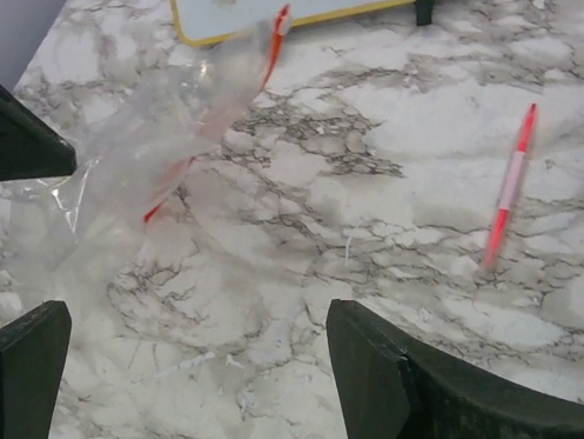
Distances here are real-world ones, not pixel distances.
Question: How far do you reckon point x=378, y=207 is from point x=527, y=91?
Answer: Roughly 14.6 centimetres.

Question: Is point x=505, y=79 nearer than 23 centimetres to the camera or not? (yes/no)
Answer: No

Question: Tell me how far into the scene point x=509, y=420 sits, measured from the camera.
Answer: Depth: 6.4 centimetres.

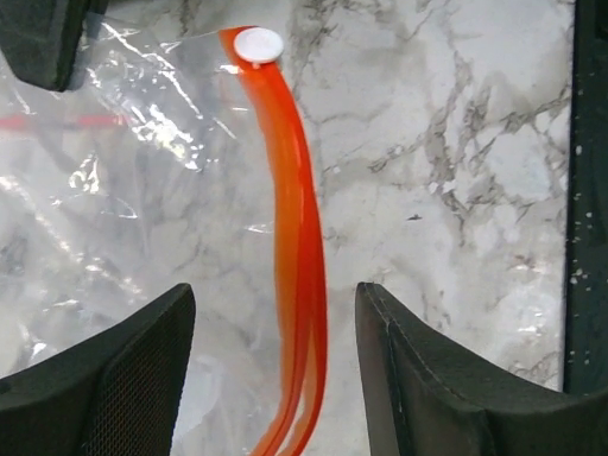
Question: How far do you reckon point x=550, y=200 is from point x=588, y=120?
Answer: Roughly 6.9 centimetres.

Question: Is point x=550, y=200 nearer than 17 centimetres to the camera or not? (yes/no)
Answer: No

Question: Tell me how far into the scene point x=127, y=369 sits, measured from the camera.
Answer: Depth: 9.0 centimetres.

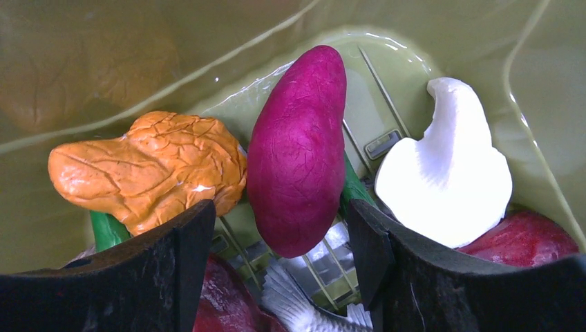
Question: How far do you reckon point x=103, y=176 is from point x=397, y=41?
Answer: Roughly 17.6 centimetres.

Question: Is point x=364, y=203 nearer than 21 centimetres to the camera or not? (yes/no)
Answer: Yes

Question: Tell me how far into the scene point x=103, y=176 sits, measured from the camera.
Answer: Depth: 11.9 centimetres.

